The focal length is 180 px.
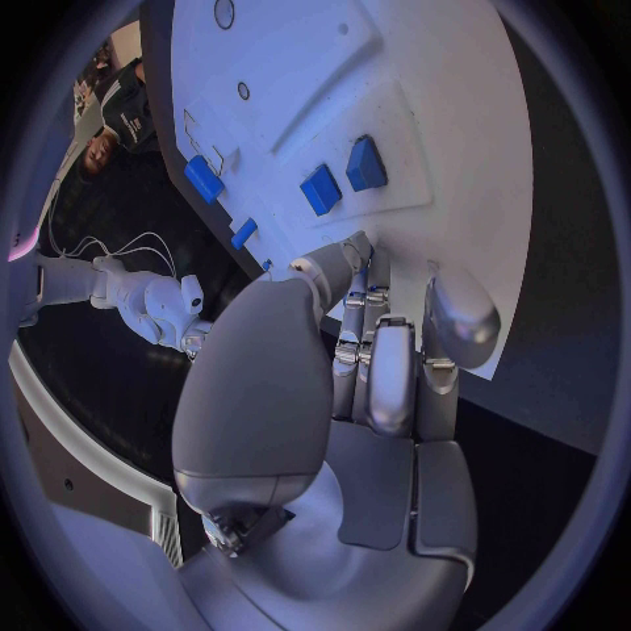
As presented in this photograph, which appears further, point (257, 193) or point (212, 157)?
point (257, 193)

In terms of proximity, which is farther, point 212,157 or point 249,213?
point 249,213

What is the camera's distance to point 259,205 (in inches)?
7.85

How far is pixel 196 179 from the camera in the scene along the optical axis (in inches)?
7.68

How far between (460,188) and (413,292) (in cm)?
8.4

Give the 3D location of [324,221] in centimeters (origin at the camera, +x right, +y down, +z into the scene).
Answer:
(0.5, -6.5, 14.5)

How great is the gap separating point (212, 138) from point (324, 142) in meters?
0.136

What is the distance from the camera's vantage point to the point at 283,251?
0.242 metres

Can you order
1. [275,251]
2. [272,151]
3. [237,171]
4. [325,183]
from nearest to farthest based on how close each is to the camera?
[325,183] → [272,151] → [237,171] → [275,251]

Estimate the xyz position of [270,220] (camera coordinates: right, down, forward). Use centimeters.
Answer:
(-6.1, -9.7, 20.9)

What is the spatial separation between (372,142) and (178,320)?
372mm

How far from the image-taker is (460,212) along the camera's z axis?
69 millimetres

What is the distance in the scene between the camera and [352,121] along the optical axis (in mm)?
68

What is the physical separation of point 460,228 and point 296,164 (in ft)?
0.375

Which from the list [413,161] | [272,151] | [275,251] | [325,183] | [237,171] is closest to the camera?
[413,161]

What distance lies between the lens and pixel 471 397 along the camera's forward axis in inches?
7.87

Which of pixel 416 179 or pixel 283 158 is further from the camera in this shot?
pixel 283 158

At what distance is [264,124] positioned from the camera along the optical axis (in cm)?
9.9

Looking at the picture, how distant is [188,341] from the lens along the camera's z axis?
28.7 cm

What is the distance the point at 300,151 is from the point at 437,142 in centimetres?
8.5

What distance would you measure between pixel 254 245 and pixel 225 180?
0.327 feet

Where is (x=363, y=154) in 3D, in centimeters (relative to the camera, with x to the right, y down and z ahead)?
(2.1, -6.1, 7.0)

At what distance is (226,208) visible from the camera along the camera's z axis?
28.2 centimetres
